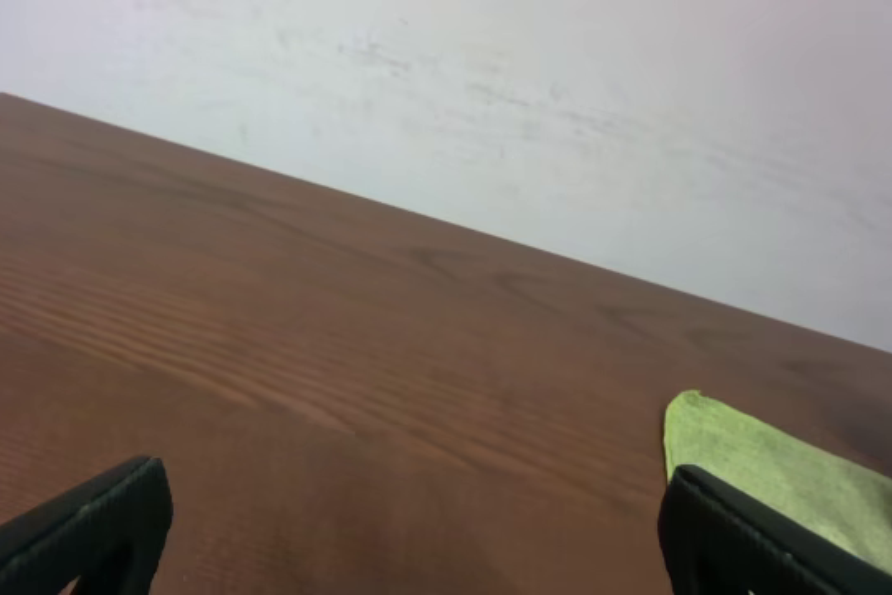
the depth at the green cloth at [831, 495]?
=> Depth: 38.3 centimeters.
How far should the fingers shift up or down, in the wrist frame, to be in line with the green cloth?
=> Around 22.4 centimeters down, I think.
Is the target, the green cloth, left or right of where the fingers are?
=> Right!
